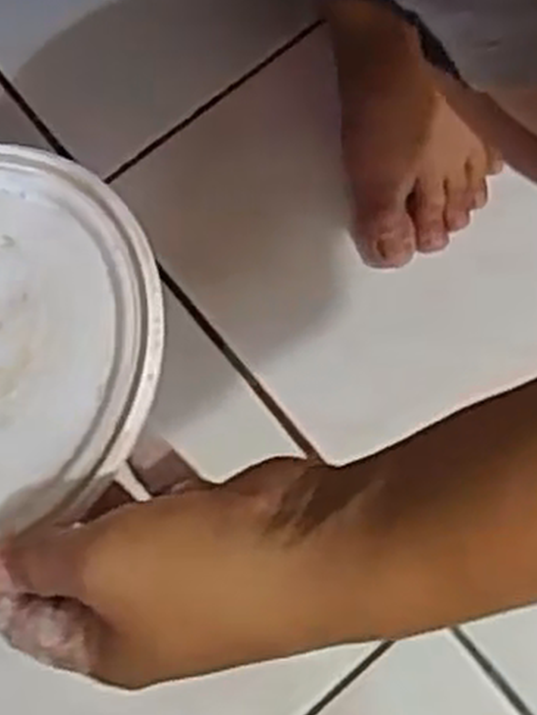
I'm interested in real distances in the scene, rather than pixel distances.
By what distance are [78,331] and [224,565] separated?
0.130 m

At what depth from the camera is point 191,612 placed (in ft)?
1.013

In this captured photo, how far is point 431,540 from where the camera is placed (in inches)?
11.08

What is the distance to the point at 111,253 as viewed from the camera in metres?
0.401

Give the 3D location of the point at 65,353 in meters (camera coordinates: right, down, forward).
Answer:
(-0.078, -0.002, 0.397)

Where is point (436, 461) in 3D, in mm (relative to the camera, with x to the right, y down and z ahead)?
(47, 28, 297)

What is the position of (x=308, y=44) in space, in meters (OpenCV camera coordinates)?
(0.025, -0.192, 0.611)

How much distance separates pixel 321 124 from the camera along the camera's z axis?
0.605 meters

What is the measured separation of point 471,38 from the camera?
29.7cm

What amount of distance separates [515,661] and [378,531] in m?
0.302

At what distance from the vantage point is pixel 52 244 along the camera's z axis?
41.4 cm

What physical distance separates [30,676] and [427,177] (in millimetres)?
345

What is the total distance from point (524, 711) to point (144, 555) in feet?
1.038

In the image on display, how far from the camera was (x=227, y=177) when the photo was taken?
0.608 metres

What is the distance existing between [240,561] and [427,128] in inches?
13.89

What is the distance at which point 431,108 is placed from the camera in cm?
58.3

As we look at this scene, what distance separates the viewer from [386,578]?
28.6cm

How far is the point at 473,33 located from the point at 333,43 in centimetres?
31.9
